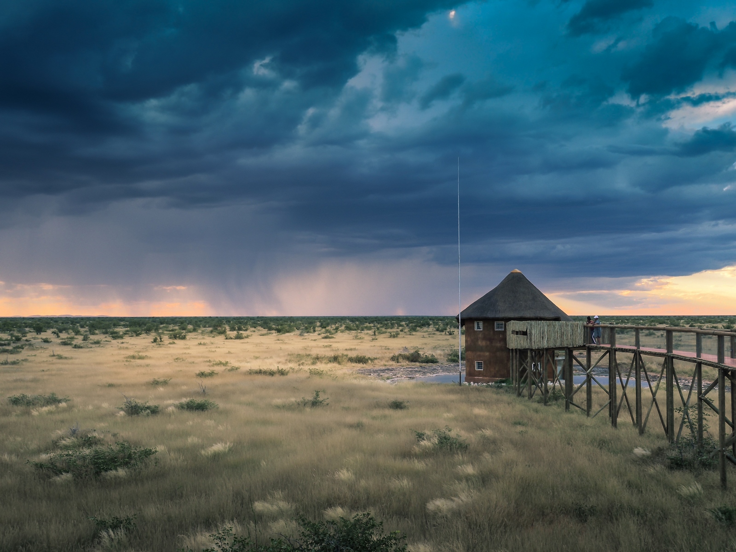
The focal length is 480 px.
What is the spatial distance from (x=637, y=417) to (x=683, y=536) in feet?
33.7

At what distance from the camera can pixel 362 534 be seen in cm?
739

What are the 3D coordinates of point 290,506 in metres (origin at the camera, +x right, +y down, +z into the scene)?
(-1.53, 4.58, 9.51)

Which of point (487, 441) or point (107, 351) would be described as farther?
point (107, 351)

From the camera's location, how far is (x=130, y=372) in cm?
3148

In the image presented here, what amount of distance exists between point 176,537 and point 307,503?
2585 millimetres

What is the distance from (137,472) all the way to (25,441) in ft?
18.9

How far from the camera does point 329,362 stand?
138ft

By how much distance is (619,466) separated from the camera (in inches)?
485

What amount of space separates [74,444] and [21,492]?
359 centimetres

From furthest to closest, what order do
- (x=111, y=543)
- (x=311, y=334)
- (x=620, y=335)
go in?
1. (x=311, y=334)
2. (x=620, y=335)
3. (x=111, y=543)

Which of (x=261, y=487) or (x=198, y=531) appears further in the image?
(x=261, y=487)

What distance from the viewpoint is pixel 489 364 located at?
103 feet

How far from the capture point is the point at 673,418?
614 inches

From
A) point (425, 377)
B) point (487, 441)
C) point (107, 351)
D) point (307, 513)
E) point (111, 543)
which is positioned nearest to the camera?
point (111, 543)

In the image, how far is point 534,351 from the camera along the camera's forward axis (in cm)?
2664

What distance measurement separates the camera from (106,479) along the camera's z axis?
11.3 m

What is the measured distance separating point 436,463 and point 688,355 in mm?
8925

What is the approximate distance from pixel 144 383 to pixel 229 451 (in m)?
16.1

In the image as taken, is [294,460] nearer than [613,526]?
No

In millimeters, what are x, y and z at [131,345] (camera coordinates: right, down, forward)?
(-25893, 7589, 52438)

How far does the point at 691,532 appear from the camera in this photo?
846cm

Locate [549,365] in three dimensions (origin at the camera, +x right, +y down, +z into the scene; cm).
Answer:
(1178, 582, 3097)
